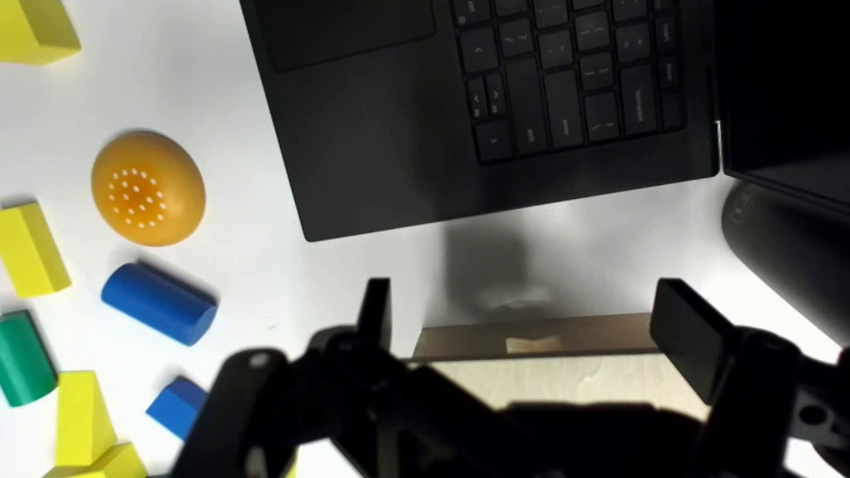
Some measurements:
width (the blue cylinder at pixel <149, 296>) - 0.029 m
